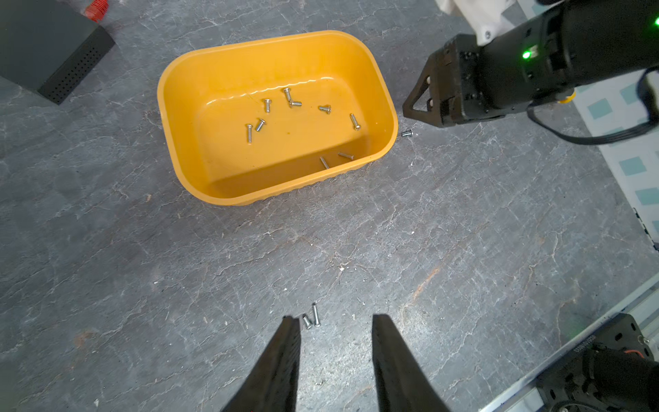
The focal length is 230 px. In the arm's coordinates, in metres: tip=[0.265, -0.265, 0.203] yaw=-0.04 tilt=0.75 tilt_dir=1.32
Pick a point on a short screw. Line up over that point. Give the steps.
Short screw: at (316, 321)
Spot straight below the gripper: (301, 287)
Error right in the picture ≈ 0.019 m
Error up in the picture ≈ -0.034 m
Picture right, in the arm's axes = (cos(yaw), sin(yaw)) = (cos(-0.04), sin(-0.04)) = (0.999, -0.040)
Picture up, in the arm's axes = (-sin(yaw), cos(yaw)) = (0.040, 0.999)
Move = error right × picture right + error up × picture up = 0.019 × (0.999, -0.040) + (-0.034) × (0.040, 0.999) = (0.018, -0.035) m
Target = tip + move = (0.265, -0.265) + (0.018, -0.035) = (0.283, -0.300) m
Length of the move = √(0.018² + (-0.035)²) = 0.039 m
Already lined up (within 0.02 m)? 0.039 ≥ 0.02, so no
